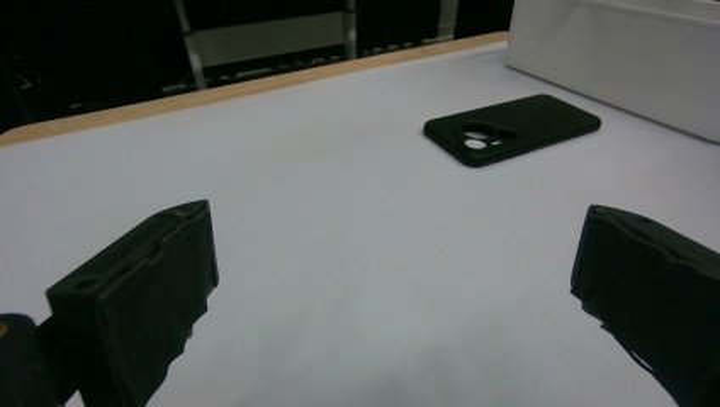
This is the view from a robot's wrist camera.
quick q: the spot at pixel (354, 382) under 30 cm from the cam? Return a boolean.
True
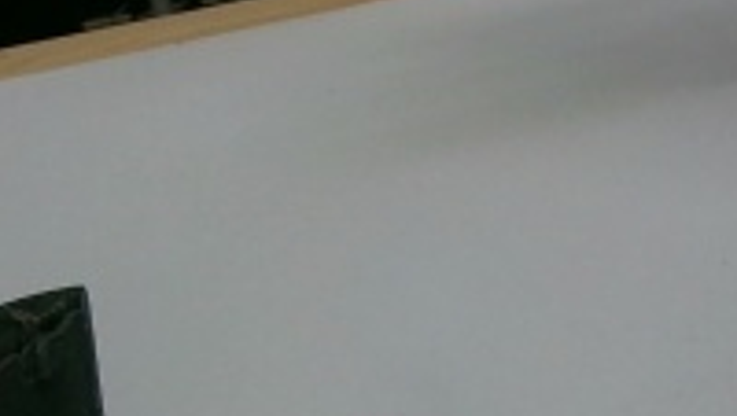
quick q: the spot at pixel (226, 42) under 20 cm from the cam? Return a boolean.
False
